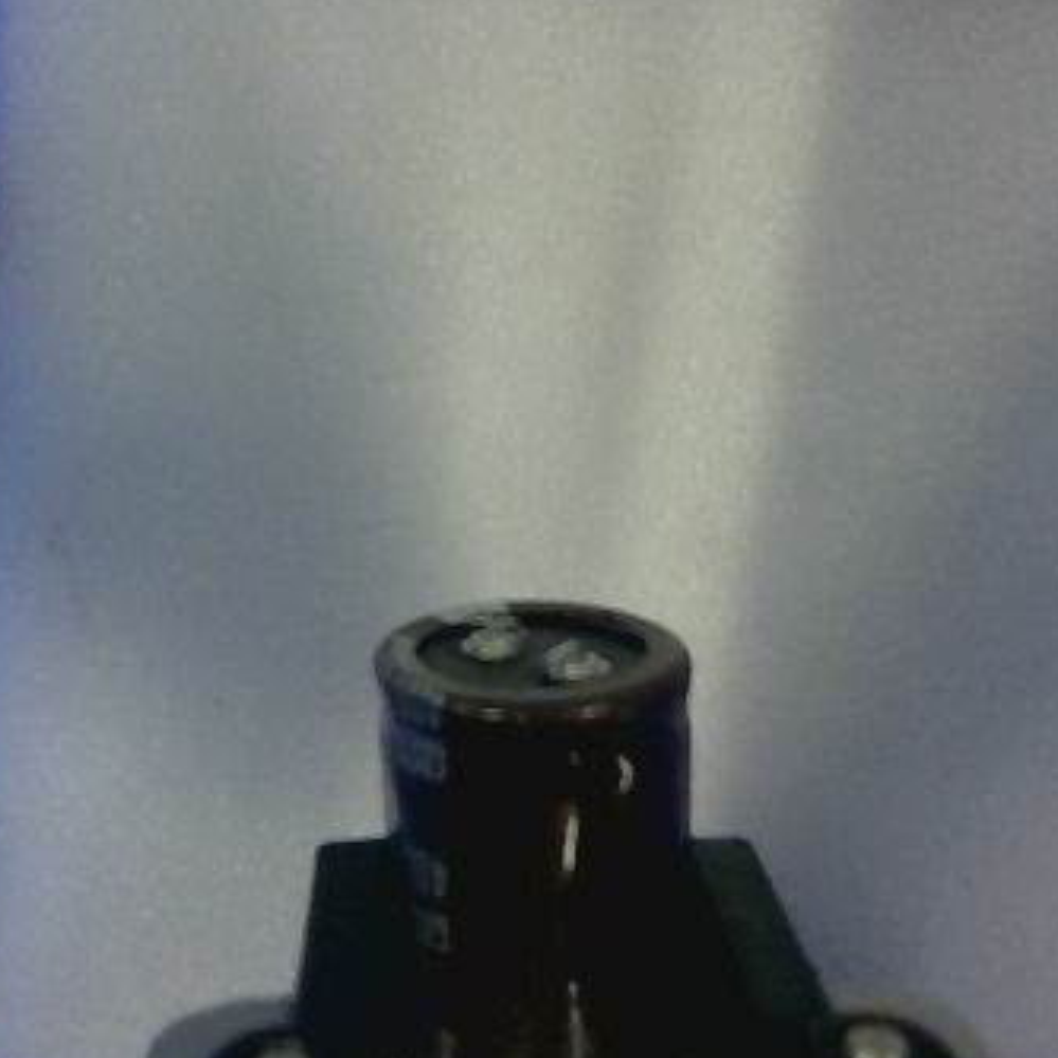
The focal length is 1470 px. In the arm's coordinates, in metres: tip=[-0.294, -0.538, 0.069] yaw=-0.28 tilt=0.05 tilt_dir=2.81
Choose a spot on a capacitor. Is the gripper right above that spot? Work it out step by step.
Capacitor: at (532, 722)
Going straight down, the gripper lands at: (534, 930)
Offset right in the image ≈ 0.000 m
Offset up in the image ≈ 0.031 m
Image right, in the arm's axes = (cos(yaw), sin(yaw)) = (cos(-0.28), sin(-0.28)) = (0.961, -0.276)
Image up, in the arm's axes = (-sin(yaw), cos(yaw)) = (0.276, 0.961)
Move = offset right × image right + offset up × image up = 0.000 × (0.961, -0.276) + 0.031 × (0.276, 0.961) = (0.009, 0.030) m
Goal = tip + move = (-0.294, -0.538) + (0.009, 0.030) = (-0.285, -0.508) m
Distance to move = √(0.009² + 0.030²) = 0.031 m
Lined up (within 0.02 m)? 0.031 ≥ 0.02, so no
